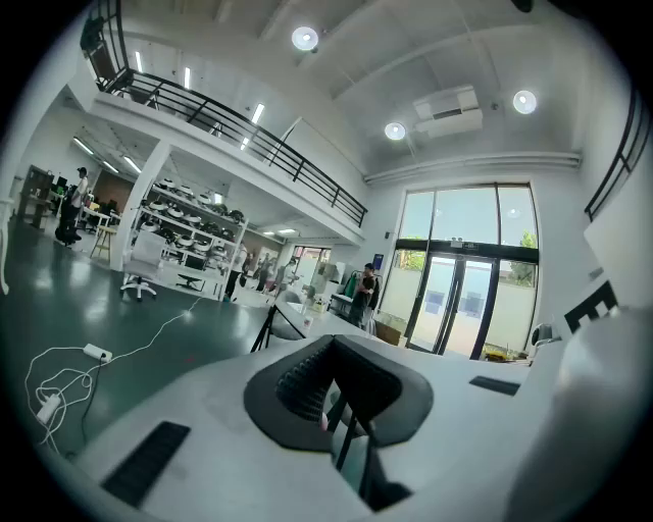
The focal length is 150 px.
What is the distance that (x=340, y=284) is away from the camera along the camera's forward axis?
14.278ft

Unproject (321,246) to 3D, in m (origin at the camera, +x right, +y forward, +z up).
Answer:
(-0.317, 6.079, 0.584)

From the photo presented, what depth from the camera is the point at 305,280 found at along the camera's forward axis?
617.5 cm

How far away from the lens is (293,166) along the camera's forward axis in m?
3.174

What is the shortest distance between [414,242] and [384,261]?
3.163ft

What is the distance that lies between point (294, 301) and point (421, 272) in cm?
314.9

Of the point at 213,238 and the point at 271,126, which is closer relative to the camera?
the point at 213,238

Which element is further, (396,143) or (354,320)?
(396,143)

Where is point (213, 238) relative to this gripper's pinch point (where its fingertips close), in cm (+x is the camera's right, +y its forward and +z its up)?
(-204.0, 221.0, 45.5)

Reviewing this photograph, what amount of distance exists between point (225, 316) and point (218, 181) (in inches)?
135.11

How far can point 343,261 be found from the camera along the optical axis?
16.587ft

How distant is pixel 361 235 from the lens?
4.591 metres

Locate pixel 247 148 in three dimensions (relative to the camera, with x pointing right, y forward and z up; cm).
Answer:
(-170.8, 255.8, 233.9)

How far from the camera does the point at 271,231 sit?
18.289ft

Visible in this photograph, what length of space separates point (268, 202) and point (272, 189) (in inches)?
47.24

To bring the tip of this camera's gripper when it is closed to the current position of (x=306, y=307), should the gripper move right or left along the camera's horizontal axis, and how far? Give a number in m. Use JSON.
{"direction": "left", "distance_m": 0.246}

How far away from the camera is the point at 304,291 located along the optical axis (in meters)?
5.814

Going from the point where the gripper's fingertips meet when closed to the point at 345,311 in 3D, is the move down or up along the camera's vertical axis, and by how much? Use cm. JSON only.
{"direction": "down", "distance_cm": 108.2}

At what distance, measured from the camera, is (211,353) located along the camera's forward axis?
1.170 meters

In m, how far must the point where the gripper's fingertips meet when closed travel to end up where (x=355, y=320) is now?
2.640

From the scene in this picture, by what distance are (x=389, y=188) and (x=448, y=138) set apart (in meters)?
2.293

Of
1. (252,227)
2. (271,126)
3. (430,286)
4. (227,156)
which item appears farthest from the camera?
(252,227)

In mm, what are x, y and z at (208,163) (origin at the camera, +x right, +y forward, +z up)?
(-2151, 2052, 1733)

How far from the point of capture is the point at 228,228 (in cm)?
280.6

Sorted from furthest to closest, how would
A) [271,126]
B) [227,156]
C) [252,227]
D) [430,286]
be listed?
[252,227], [271,126], [430,286], [227,156]

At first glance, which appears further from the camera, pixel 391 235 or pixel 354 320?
pixel 391 235

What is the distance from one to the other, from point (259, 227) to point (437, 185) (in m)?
6.357
